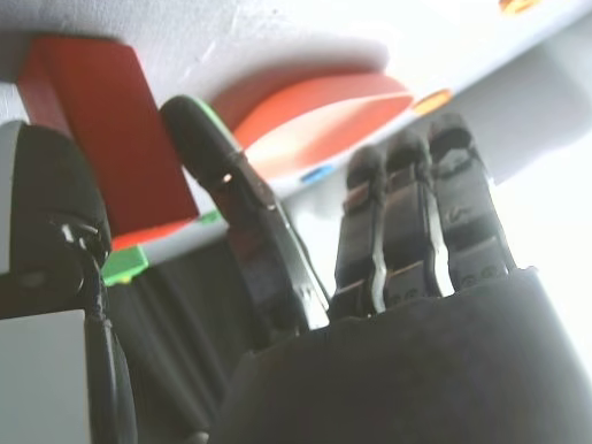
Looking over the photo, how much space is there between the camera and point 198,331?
809 mm

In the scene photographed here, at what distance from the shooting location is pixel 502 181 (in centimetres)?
43.5

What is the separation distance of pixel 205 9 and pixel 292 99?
0.076 m

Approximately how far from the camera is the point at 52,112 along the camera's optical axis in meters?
0.116

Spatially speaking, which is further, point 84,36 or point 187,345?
point 187,345

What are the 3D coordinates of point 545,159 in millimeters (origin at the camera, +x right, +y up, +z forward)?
(273, 70, 397)

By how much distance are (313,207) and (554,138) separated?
0.365 metres

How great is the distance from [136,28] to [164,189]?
4.9 centimetres

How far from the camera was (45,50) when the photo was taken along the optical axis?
11.4 centimetres

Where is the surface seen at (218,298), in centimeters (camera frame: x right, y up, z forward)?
(-16.9, -16.9, 84.6)

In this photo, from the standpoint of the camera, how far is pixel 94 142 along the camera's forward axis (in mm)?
114

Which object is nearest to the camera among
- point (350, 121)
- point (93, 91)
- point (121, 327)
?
point (93, 91)

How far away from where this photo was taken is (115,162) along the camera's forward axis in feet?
0.379

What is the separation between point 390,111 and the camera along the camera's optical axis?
27.8cm

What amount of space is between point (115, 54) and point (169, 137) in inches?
1.10

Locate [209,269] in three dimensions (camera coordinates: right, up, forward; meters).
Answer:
(-0.188, -0.106, 0.852)

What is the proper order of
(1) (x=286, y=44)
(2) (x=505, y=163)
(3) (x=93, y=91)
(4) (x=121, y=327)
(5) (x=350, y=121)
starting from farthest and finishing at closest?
(4) (x=121, y=327) > (2) (x=505, y=163) > (5) (x=350, y=121) > (1) (x=286, y=44) > (3) (x=93, y=91)

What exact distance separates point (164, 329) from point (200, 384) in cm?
13.4

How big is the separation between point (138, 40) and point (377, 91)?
126 millimetres

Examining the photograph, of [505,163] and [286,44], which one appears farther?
[505,163]

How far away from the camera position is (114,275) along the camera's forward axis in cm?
20.8

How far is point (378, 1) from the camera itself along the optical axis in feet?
0.536

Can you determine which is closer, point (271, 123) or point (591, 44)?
point (271, 123)
